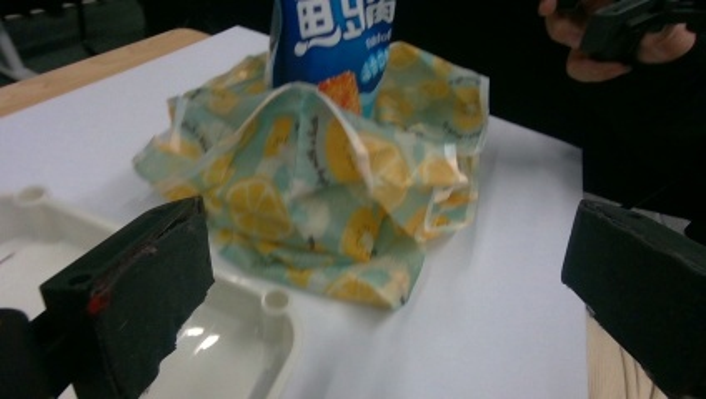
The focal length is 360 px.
In this photo, of the point at (212, 128) and the point at (473, 195), the one closer to the camera is the point at (212, 128).
Relative to the camera, the point at (383, 178) sits at a depth of two hundred three millimetres.
Of the pair the point at (377, 323) and the point at (212, 356), the one farther out is the point at (377, 323).
As the crow flies, the point at (337, 283) to the point at (377, 323) is thirty-seven millimetres.
The camera is separated from the point at (337, 283) by two hundred thirty millimetres.
Seen from the camera, the point at (47, 132) lies at a depth of three hundred twelve millimetres.
